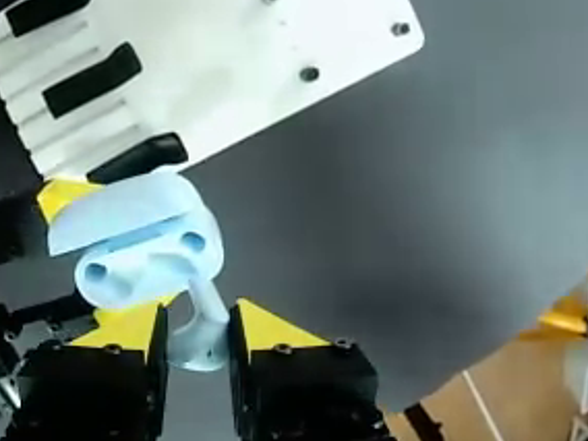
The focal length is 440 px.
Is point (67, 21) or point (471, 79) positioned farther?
point (471, 79)

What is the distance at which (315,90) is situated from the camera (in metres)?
0.297

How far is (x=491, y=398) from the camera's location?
146.1 centimetres

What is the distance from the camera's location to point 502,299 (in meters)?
0.417

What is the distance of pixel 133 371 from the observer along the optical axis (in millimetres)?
83

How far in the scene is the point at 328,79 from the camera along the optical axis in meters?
0.297

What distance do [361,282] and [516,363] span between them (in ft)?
4.668

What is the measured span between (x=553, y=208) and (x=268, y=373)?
420 millimetres

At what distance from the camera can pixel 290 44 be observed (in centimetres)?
28.3

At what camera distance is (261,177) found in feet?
1.023

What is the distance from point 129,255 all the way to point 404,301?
0.300 metres

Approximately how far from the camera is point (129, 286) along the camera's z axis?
0.437 feet

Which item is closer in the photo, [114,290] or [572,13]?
[114,290]

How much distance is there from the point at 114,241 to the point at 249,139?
0.189 m

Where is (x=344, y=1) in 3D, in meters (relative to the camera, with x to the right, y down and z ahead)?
(0.041, -0.152, 0.282)

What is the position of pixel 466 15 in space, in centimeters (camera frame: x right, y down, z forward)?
(15.0, -16.0, 31.5)

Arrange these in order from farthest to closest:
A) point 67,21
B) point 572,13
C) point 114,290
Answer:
point 572,13, point 67,21, point 114,290

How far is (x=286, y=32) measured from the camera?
11.00 inches

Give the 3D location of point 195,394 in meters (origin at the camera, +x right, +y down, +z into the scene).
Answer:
(-0.079, 0.155, 0.358)

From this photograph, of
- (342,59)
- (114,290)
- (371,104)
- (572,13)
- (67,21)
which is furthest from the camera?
(572,13)

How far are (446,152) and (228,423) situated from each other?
30.5cm

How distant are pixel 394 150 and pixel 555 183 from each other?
0.204 meters
